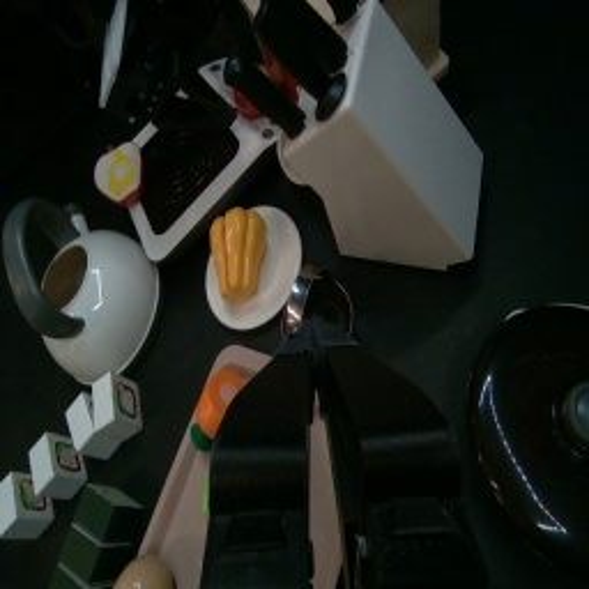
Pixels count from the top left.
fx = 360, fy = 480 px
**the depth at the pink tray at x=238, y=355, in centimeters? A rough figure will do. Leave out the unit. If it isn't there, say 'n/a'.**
31

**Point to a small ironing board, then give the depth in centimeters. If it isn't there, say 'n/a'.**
n/a

